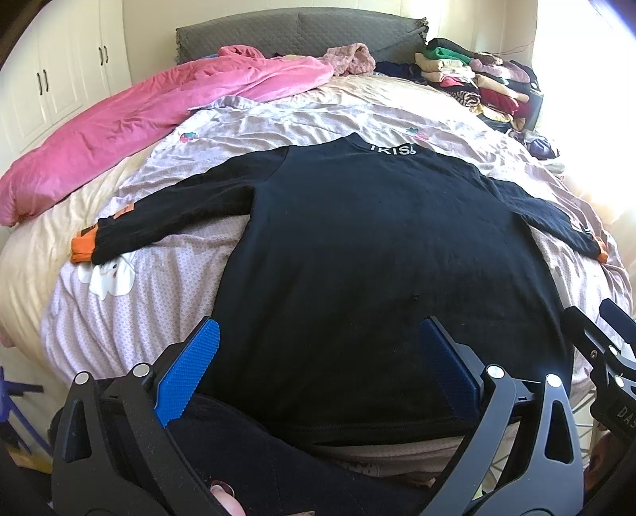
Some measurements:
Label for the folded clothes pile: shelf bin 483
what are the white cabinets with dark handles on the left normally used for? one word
Storage
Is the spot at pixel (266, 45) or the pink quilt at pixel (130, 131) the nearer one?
The pink quilt at pixel (130, 131)
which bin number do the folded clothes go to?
Bin 483
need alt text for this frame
A black long-sleeved top with orange cuffs lies spread out on a bed in front of two gripper jaws.
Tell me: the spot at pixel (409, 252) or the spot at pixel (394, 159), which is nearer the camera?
The spot at pixel (409, 252)
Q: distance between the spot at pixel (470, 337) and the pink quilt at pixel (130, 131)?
93.6 cm
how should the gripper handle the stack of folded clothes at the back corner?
Lift one piece at a time from the top so the stack doesn't topple.
